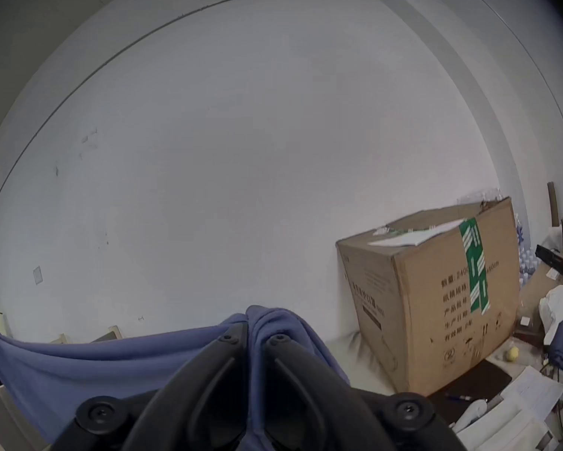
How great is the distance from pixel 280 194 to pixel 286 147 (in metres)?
0.260

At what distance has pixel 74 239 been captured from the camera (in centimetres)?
111.0

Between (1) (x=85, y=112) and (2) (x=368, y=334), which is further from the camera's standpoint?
(1) (x=85, y=112)

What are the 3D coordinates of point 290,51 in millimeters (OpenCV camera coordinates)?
(99, -1155, 1114)

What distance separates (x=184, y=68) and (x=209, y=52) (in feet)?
0.713

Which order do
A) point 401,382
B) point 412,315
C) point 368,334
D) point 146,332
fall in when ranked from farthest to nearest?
point 146,332, point 368,334, point 401,382, point 412,315

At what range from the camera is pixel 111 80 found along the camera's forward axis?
1173 mm

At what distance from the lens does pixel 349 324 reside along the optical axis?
1.049 m

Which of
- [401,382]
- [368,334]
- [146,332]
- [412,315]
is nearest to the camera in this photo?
[412,315]

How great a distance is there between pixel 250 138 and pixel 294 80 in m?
0.474

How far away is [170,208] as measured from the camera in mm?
1101

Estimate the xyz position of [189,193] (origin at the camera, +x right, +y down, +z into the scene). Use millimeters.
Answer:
(-509, -183, 1102)

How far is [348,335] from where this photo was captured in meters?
1.016

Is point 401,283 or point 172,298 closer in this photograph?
point 401,283

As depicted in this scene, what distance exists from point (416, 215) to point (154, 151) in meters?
1.555

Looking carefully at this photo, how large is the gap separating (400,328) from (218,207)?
980 millimetres

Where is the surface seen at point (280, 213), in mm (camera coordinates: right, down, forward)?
(-7, -61, 1086)

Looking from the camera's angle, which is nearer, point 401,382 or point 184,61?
point 401,382

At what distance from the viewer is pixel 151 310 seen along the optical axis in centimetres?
107.7

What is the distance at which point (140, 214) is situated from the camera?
3.623ft

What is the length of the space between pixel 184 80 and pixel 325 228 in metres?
1.327

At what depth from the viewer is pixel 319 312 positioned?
3.473ft

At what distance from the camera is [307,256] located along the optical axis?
107.4 centimetres
